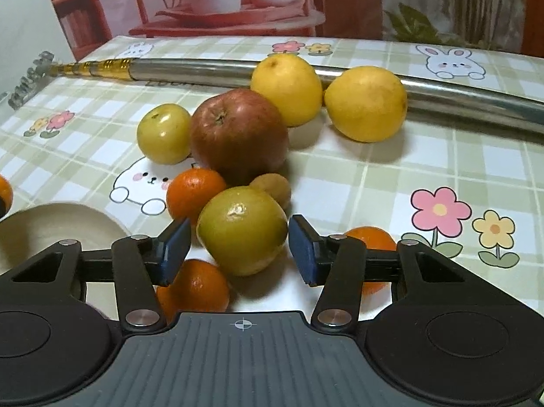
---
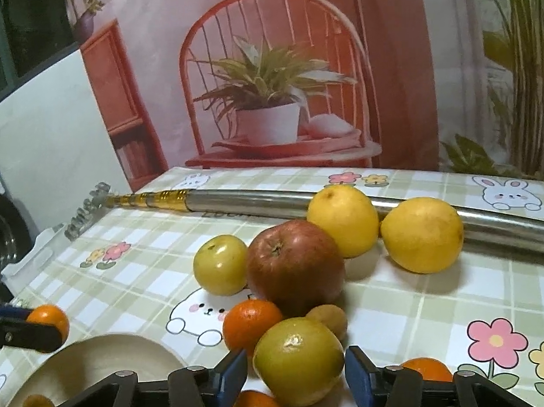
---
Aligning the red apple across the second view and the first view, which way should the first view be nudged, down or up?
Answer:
down
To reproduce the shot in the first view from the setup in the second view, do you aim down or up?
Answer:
down
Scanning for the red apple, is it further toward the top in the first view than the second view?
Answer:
yes
